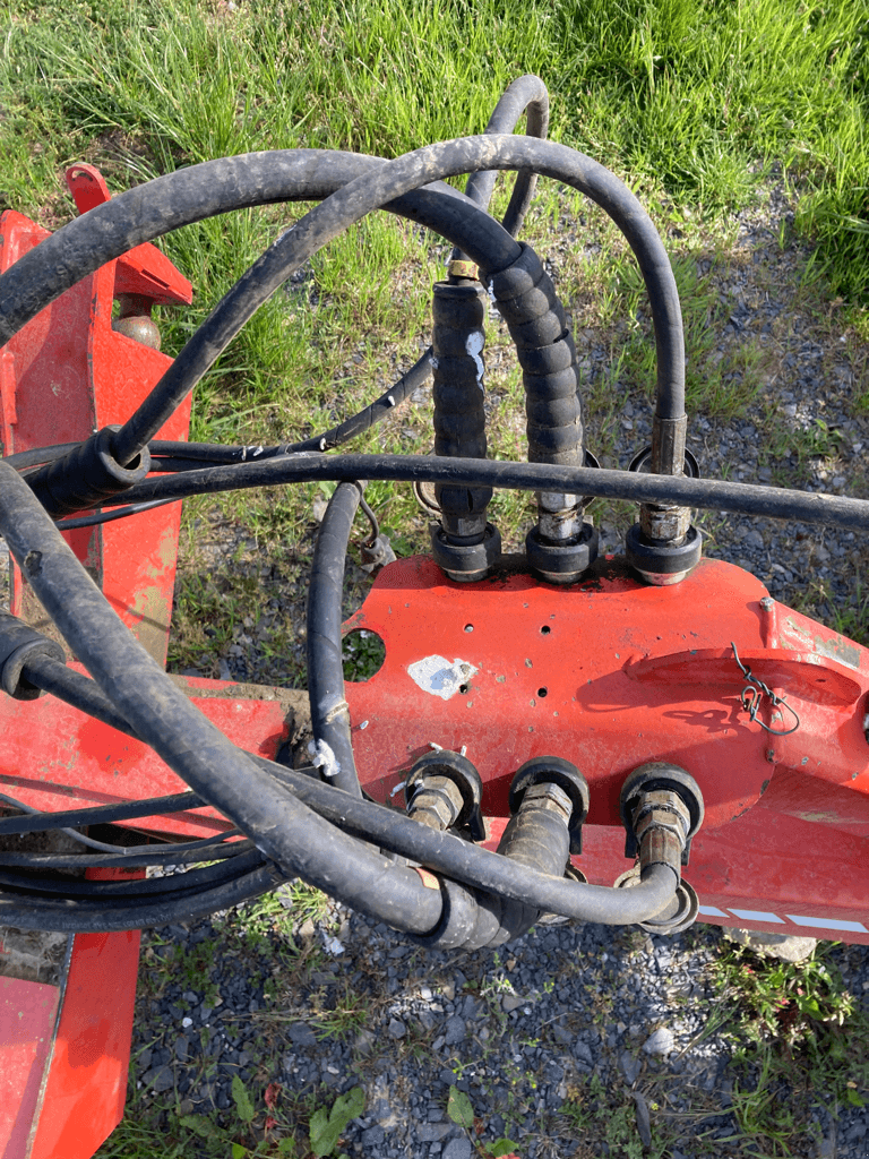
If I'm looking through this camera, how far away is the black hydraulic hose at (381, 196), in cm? 59.4
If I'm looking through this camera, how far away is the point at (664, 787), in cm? 72.4
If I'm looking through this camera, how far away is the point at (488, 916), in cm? 58.1
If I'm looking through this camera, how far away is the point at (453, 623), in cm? 78.5
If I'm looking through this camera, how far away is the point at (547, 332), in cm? 69.0
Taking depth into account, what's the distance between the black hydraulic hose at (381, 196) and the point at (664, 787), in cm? 44.6
